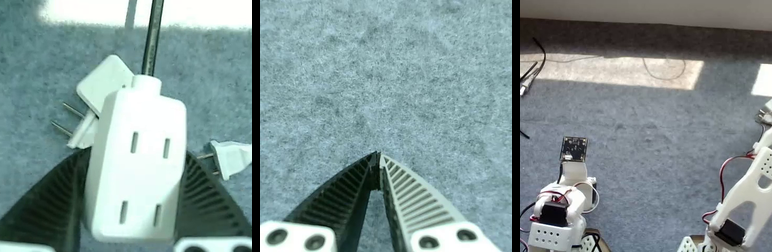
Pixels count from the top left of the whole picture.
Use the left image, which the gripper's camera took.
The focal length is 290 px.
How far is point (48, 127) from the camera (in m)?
0.18
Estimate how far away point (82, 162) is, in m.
0.11
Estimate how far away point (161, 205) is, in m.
0.10
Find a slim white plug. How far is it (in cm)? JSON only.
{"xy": [238, 155], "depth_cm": 19.2}
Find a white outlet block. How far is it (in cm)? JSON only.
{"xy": [138, 192], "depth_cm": 9.9}
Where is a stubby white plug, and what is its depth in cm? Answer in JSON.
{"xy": [102, 85], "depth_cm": 16.6}
